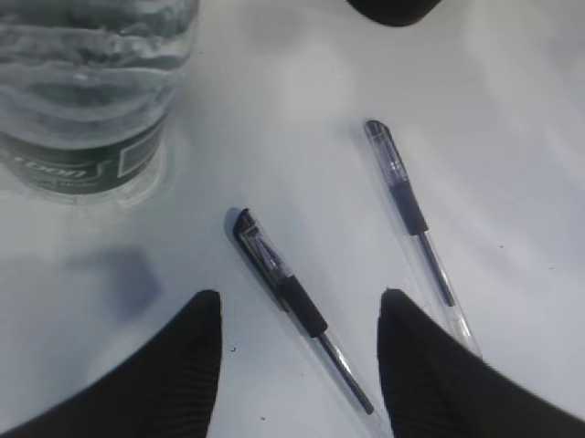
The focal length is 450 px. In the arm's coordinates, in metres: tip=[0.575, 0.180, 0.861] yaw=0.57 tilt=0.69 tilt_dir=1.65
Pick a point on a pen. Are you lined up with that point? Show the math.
Pen: pixel (289, 292)
Spot straight below the gripper: (225, 315)
Gap right in the picture ≈ 0.029 m
Gap up in the picture ≈ 0.010 m
Picture right, in the arm's axes = (cos(yaw), sin(yaw)) = (cos(0.57), sin(0.57)) = (0.842, 0.540)
Picture up, in the arm's axes = (-sin(yaw), cos(yaw)) = (-0.540, 0.842)
Move = gap right × picture right + gap up × picture up = 0.029 × (0.842, 0.540) + 0.010 × (-0.540, 0.842) = (0.019, 0.024) m
Target = tip + move = (0.575, 0.180) + (0.019, 0.024) = (0.594, 0.204) m
Distance to move = √(0.019² + 0.024²) = 0.031 m
Lined up (within 0.02 m)? 0.031 ≥ 0.02, so no
